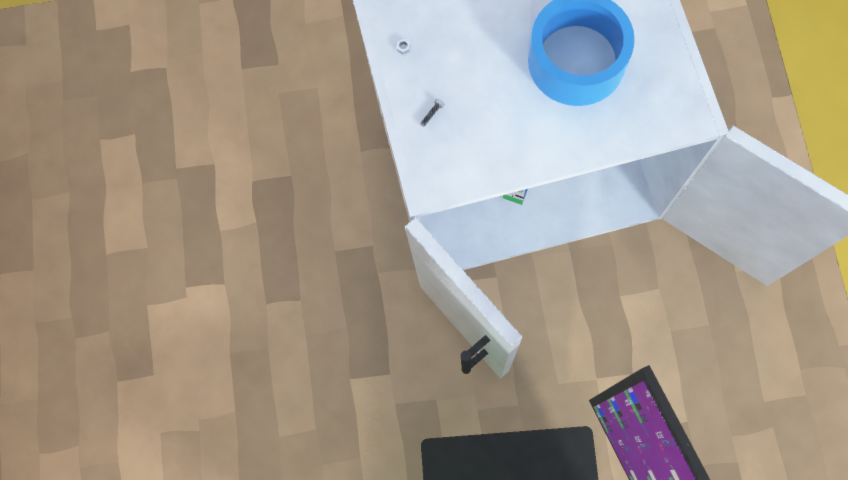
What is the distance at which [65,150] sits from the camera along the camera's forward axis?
3.954ft

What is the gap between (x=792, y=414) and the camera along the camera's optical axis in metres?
1.073

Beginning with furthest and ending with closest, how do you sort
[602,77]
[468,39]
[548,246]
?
[548,246], [468,39], [602,77]

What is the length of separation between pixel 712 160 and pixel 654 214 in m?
0.223

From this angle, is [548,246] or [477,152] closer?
[477,152]

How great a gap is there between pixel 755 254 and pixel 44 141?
93.0 cm

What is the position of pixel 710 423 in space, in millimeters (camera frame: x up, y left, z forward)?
(-221, -345, 1075)

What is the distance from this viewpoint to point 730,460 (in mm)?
1063

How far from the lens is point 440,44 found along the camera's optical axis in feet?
2.938

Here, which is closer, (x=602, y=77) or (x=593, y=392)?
(x=602, y=77)

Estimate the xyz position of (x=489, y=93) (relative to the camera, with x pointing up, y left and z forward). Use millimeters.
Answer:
(144, -65, 880)

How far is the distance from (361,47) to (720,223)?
52.8cm

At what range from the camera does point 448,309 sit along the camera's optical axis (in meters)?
1.039

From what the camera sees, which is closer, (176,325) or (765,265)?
(765,265)

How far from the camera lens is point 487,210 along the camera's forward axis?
1146 mm

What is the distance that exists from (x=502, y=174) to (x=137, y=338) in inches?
21.77

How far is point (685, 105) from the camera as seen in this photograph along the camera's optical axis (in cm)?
86.6

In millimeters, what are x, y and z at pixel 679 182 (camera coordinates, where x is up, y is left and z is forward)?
(65, -290, 1014)

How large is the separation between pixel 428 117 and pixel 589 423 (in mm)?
448

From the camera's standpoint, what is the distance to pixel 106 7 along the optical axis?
4.124 feet

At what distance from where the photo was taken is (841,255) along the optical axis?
1805mm

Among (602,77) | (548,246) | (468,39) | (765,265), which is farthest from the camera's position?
(548,246)

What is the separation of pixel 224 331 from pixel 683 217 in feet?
1.933
